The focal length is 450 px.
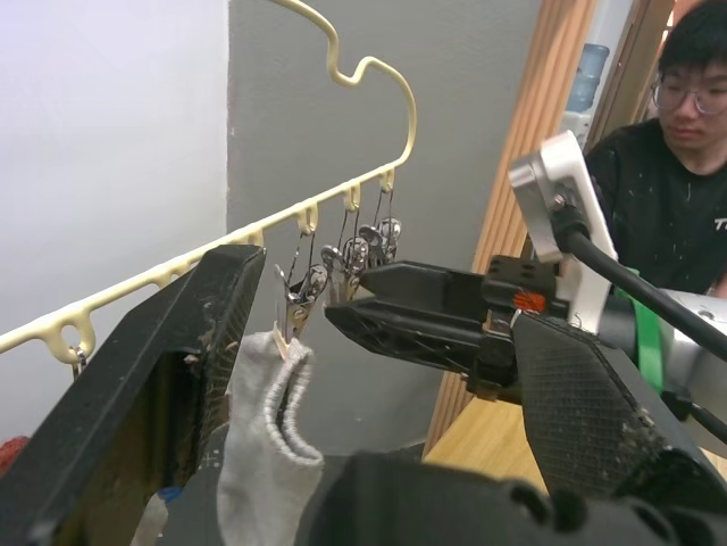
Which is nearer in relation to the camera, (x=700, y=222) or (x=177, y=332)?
(x=177, y=332)

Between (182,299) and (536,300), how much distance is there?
0.143 m

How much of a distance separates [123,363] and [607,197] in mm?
1037

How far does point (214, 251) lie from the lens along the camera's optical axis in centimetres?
8.6

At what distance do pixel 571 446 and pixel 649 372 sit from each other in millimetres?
116

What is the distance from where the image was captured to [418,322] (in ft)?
0.605

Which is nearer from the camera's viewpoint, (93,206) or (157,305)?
(157,305)

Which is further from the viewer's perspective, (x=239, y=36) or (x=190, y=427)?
(x=239, y=36)

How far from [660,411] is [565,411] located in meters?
0.018

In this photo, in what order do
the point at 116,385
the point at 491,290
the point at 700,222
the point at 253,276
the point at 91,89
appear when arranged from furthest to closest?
the point at 700,222
the point at 91,89
the point at 491,290
the point at 253,276
the point at 116,385

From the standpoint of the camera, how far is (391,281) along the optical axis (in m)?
0.207

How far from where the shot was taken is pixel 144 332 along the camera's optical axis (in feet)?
0.218

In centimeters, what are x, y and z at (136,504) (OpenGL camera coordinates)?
(-3.3, -3.4, -6.6)

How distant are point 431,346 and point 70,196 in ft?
2.205

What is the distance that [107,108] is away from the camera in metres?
0.662

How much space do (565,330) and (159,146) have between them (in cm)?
78.6

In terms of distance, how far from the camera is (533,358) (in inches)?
3.87

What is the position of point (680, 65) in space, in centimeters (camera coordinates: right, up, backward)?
(58.5, 37.9, -79.9)

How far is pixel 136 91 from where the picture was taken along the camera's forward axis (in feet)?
2.259

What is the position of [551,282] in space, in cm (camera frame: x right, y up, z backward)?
(7.7, -0.4, -18.0)

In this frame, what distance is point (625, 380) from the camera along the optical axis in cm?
7.2

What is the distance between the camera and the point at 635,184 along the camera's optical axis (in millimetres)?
910

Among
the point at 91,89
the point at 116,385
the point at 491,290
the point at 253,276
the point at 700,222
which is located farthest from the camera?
the point at 700,222
